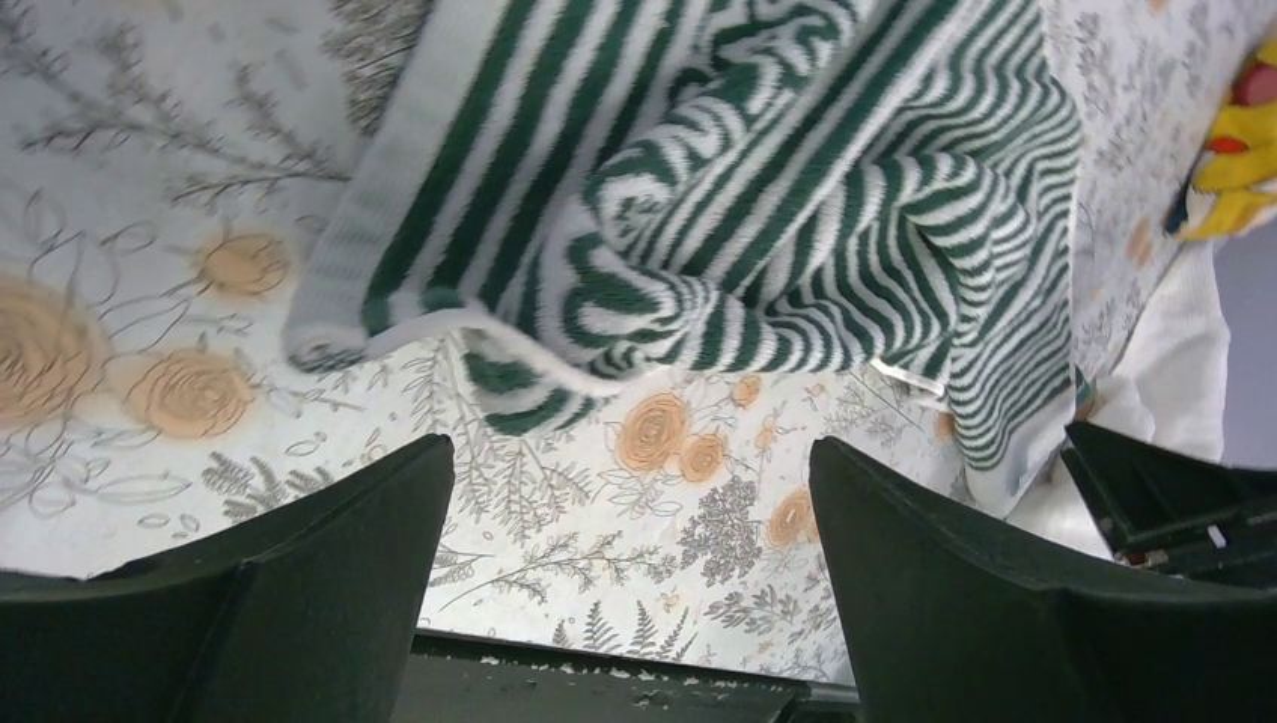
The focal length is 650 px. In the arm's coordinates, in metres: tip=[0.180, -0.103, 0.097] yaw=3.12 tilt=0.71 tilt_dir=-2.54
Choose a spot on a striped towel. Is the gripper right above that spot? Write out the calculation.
Striped towel: at (688, 184)
Spot straight below the gripper: (550, 385)
Gap right in the picture ~ 0.080 m
Gap up in the picture ~ 0.038 m
Picture right, in the arm's axes = (cos(yaw), sin(yaw)) = (cos(3.12), sin(3.12)) = (-1.000, 0.022)
Picture up, in the arm's axes = (-sin(yaw), cos(yaw)) = (-0.022, -1.000)
Move = gap right * picture right + gap up * picture up = 0.080 * (-1.000, 0.022) + 0.038 * (-0.022, -1.000) = (-0.081, -0.036) m
Goal = tip + move = (0.180, -0.103) + (-0.081, -0.036) = (0.099, -0.139) m
Length of the move = sqrt((-0.081)**2 + (-0.036)**2) = 0.089 m
Lined up (within 0.02 m)? 0.089 >= 0.02, so no
